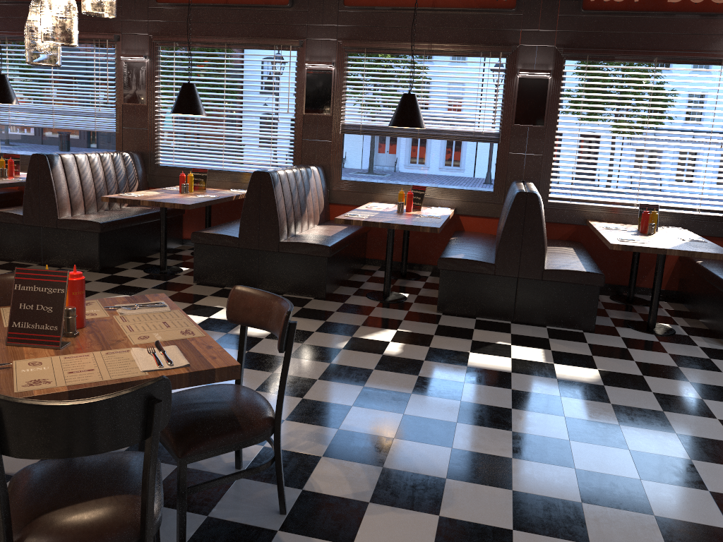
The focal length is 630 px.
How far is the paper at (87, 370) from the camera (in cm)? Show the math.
Endpoints: (13, 377), (136, 361)
Actual size ~ 38.8 cm
Size in pixels = sqrt((136 - 13)**2 + (377 - 361)**2) = 124 px
Depth = focal length * actual size / size in pixels = 630 * 38.8 / 124 = 197.1 cm
